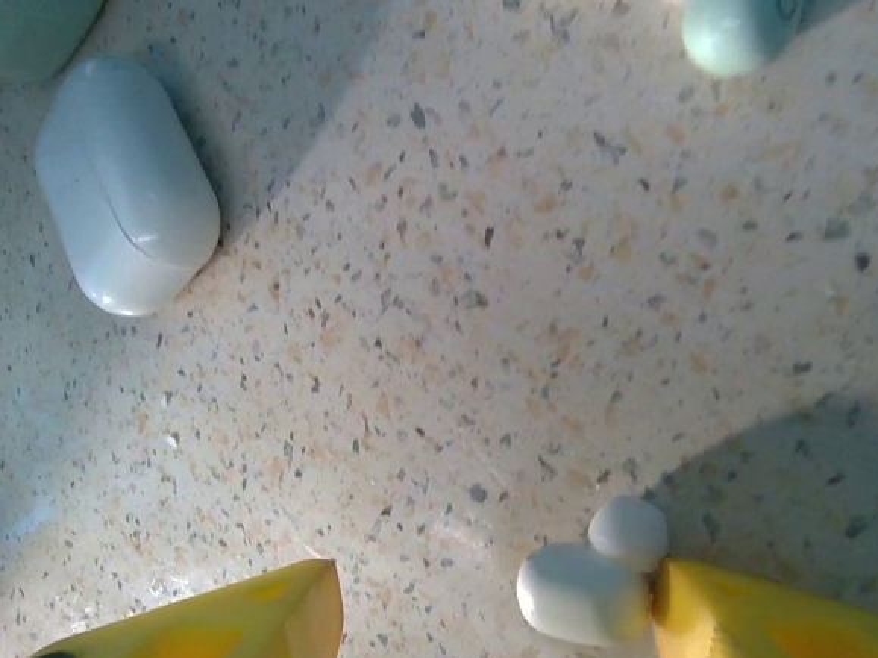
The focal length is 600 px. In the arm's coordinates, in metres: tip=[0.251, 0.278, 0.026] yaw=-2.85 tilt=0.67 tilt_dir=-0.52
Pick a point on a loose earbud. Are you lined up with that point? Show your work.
Loose earbud: at (584, 592)
Spot straight below the gripper: (517, 575)
Gap right in the picture ≈ 0.011 m
Gap up in the picture ≈ 0.000 m
Picture right, in the arm's axes = (cos(yaw), sin(yaw)) = (cos(-2.85), sin(-2.85)) = (-0.958, -0.287)
Picture up, in the arm's axes = (-sin(yaw), cos(yaw)) = (0.287, -0.958)
Move = gap right · picture right + gap up · picture up = 0.011 · (-0.958, -0.287) + 0.000 · (0.287, -0.958) = (-0.011, -0.003) m
Target = tip + move = (0.251, 0.278) + (-0.011, -0.003) = (0.240, 0.275) m
Length of the move = √((-0.011)² + (-0.003)²) = 0.011 m
Lined up (within 0.02 m)? 0.011 < 0.02, so yes
